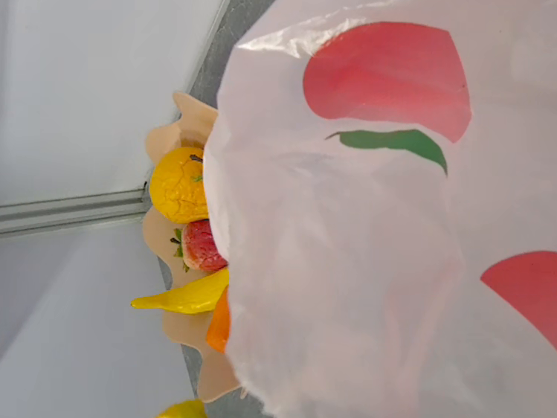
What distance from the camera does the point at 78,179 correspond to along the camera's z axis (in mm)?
789

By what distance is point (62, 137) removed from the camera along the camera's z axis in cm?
69.3

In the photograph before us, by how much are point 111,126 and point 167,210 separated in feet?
0.849

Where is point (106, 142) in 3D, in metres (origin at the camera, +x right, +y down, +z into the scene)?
(-0.211, -0.084, 0.724)

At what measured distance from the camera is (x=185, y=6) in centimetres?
54.8

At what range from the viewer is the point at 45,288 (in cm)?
79.9

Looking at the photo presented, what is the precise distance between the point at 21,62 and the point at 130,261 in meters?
0.358

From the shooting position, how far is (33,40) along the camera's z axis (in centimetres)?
54.5

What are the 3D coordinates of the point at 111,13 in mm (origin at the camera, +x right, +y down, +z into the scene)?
(-154, -181, 536)

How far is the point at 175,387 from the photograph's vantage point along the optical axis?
2.626 ft

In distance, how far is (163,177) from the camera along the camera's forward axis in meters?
0.466

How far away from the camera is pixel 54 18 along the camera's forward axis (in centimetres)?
52.6

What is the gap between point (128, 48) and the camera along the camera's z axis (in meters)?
0.582

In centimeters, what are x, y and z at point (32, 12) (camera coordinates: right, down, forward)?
(-21.3, -16.9, 51.5)
